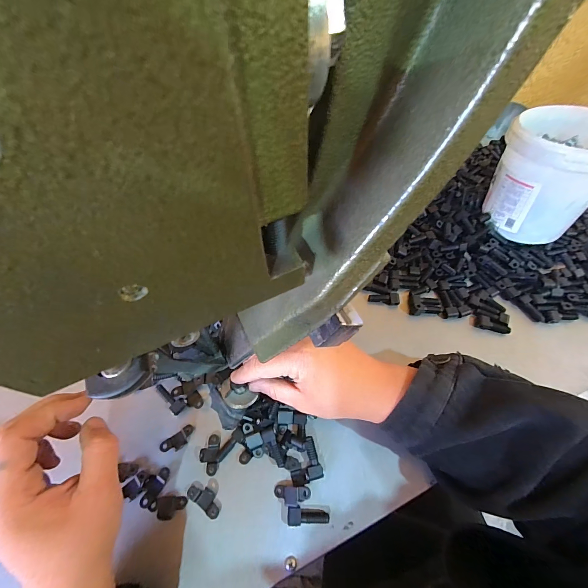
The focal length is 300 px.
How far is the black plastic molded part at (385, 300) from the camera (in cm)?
36.4
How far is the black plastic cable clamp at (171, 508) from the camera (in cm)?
26.6
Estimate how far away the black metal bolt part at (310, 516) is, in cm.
25.9
